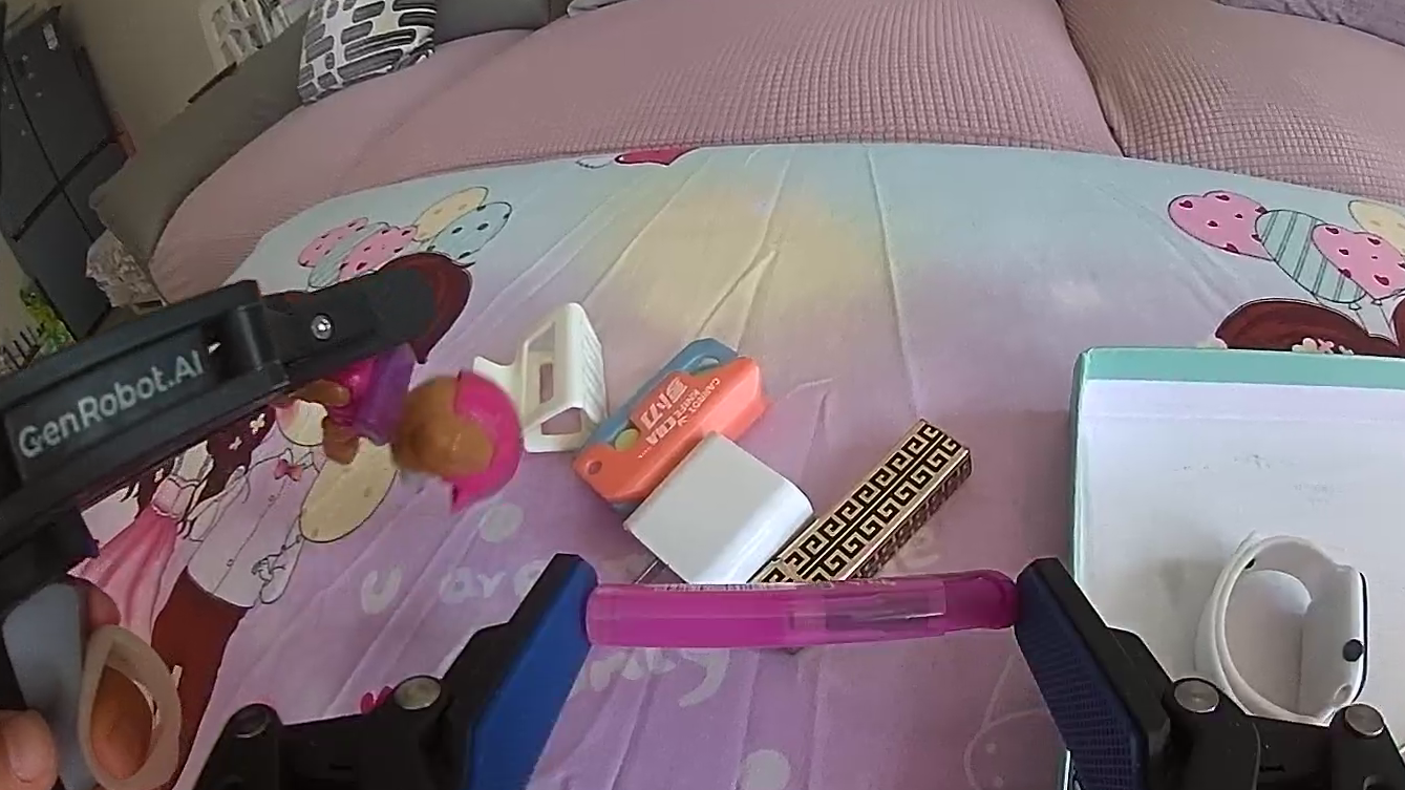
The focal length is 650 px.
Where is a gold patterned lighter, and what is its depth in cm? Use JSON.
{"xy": [863, 519], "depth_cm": 18.2}
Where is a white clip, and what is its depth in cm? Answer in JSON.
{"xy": [563, 372], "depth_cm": 22.0}
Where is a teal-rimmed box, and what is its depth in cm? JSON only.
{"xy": [1335, 372], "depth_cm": 16.3}
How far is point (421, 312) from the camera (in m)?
0.136
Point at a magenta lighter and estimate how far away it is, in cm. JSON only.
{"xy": [805, 609], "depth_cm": 10.6}
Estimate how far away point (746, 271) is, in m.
0.282
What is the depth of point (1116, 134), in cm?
39.9
